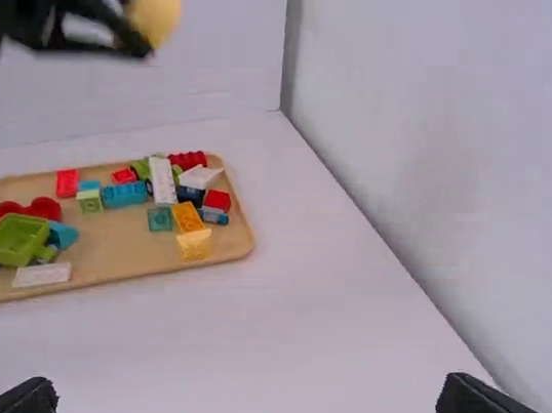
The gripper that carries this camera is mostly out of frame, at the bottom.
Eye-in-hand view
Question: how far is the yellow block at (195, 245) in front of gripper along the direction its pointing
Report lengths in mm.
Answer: About 407 mm.

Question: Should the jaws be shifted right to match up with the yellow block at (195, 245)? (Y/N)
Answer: N.

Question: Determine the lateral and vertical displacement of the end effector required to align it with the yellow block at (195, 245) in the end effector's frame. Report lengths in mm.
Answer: Left: 71 mm, down: 151 mm.

